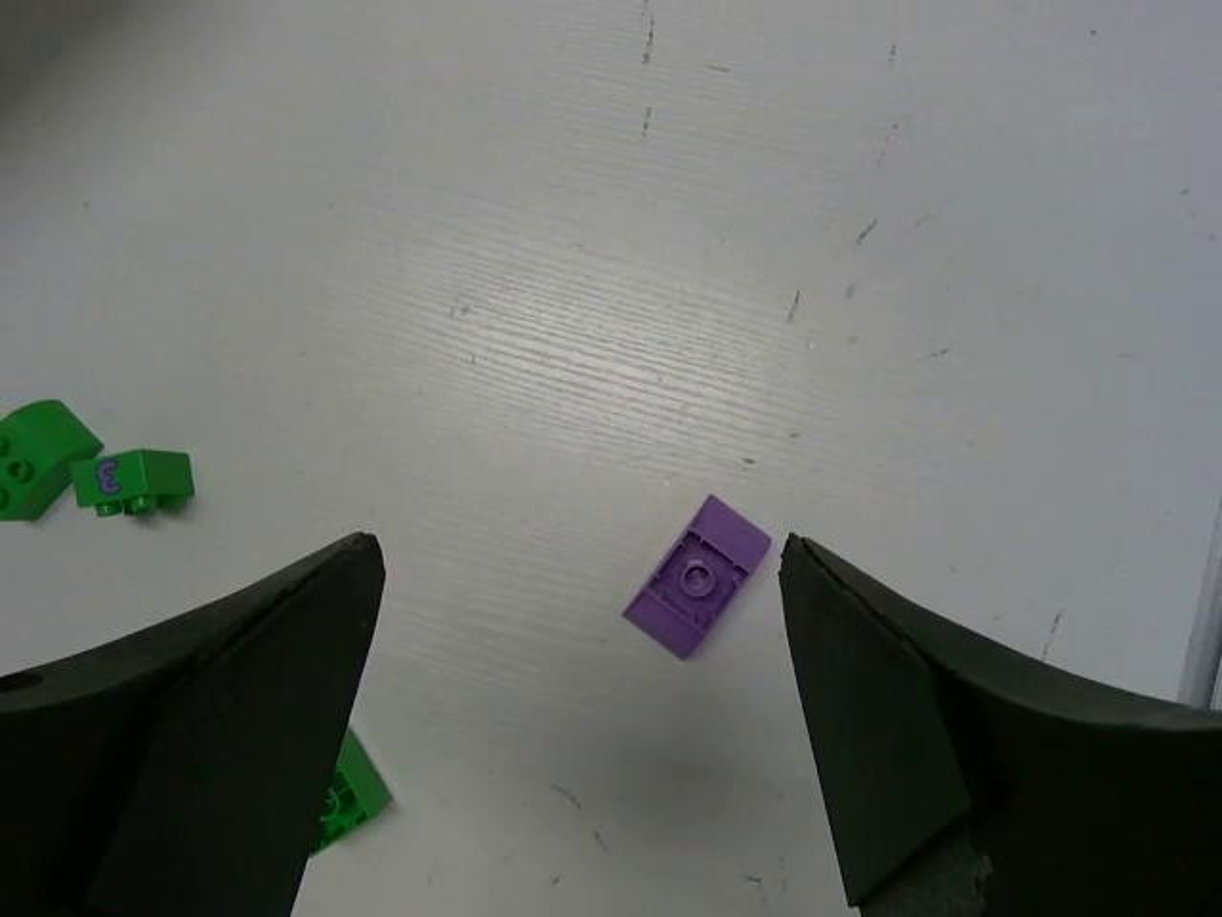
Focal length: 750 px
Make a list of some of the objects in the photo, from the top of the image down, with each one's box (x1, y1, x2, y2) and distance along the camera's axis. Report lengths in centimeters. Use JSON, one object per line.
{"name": "green toy brick", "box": [0, 399, 103, 522], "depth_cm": 32.2}
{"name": "green toy brick", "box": [71, 449, 195, 518], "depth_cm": 30.4}
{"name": "purple toy brick", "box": [624, 495, 771, 659], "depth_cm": 30.3}

